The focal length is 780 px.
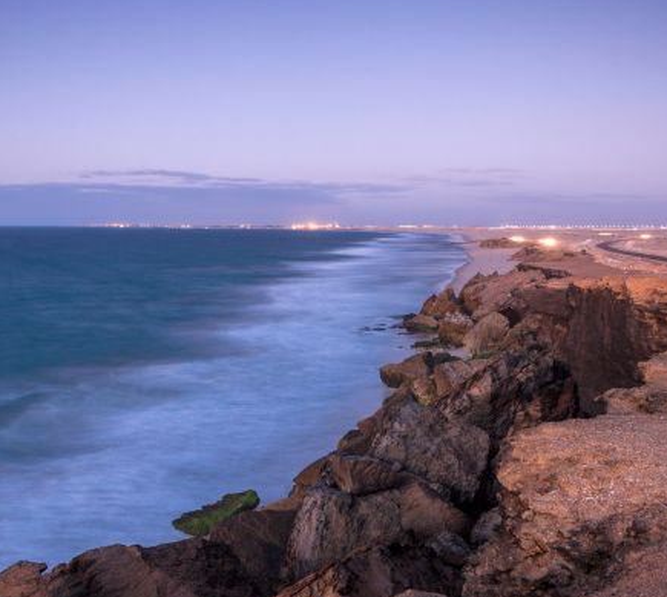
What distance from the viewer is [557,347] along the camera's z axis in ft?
78.8

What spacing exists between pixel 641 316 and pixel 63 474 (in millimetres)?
15265

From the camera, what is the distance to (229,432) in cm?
2456

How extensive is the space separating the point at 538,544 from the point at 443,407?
6.37m

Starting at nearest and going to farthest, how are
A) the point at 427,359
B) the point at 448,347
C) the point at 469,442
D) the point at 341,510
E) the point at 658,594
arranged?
the point at 658,594 → the point at 341,510 → the point at 469,442 → the point at 427,359 → the point at 448,347

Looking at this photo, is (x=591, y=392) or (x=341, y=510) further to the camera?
(x=591, y=392)

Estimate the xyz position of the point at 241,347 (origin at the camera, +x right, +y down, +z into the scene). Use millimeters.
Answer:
(-4878, 2614, 40822)

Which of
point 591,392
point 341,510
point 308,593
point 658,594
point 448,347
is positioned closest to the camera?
point 658,594

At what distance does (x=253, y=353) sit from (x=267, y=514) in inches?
1082

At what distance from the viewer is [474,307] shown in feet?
136

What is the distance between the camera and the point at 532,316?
2754cm

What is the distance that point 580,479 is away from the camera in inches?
340

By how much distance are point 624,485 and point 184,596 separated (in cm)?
498

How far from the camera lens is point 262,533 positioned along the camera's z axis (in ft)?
36.2

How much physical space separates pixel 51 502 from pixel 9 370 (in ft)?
60.0

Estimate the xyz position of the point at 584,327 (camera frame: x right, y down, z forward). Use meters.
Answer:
(6.90, 0.83, 21.82)

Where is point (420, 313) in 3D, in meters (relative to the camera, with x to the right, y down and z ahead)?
(4.97, 0.91, 44.84)

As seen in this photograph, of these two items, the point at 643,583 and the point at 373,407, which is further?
the point at 373,407

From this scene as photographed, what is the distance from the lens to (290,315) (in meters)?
53.7

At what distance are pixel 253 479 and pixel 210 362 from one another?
678 inches

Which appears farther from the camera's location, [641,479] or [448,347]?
[448,347]

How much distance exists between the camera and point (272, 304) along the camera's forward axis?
61.5m

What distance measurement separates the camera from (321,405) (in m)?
27.6
